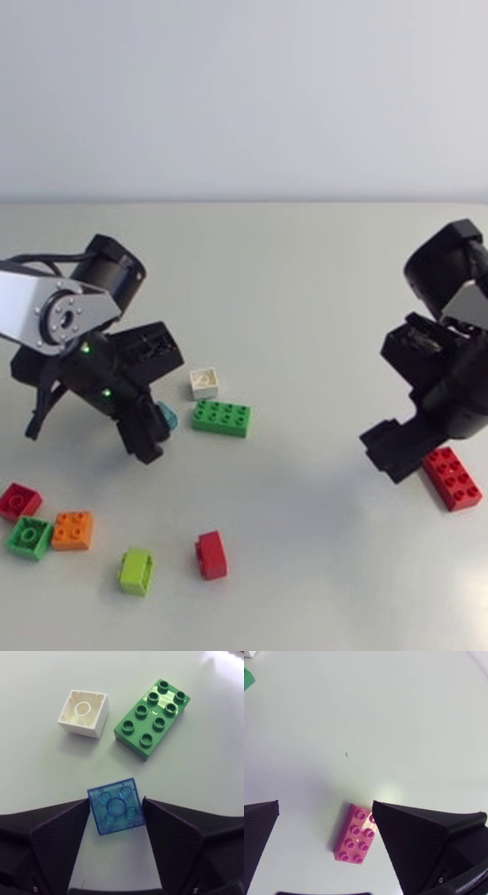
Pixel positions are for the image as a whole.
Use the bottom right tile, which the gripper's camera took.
Which is closer: the large red eight-stud brick seen at (355, 841), the surface at (428, 775)?
A) the large red eight-stud brick seen at (355, 841) B) the surface at (428, 775)
Answer: A
The surface at (303, 733) and the surface at (416, 765): which of them is farther from the lens?
A) the surface at (416, 765) B) the surface at (303, 733)
Answer: A
how far away is the surface at (410, 817) from the camera in this shot
A) 73 millimetres B) 33 millimetres C) 49 millimetres D) 22 millimetres
Answer: A
Which of the surface at (444, 776) and the surface at (353, 730) is at the greater distance from the camera?
A) the surface at (353, 730) B) the surface at (444, 776)
Answer: B
I'd like the distance from the camera to the surface at (409, 799).
A) 191 millimetres B) 129 millimetres C) 88 millimetres D) 283 millimetres
Answer: A
What's the 3D distance the surface at (410, 817) to the large red eight-stud brick seen at (355, 841)?
A) 95 millimetres B) 195 millimetres C) 398 millimetres D) 813 millimetres
Answer: A
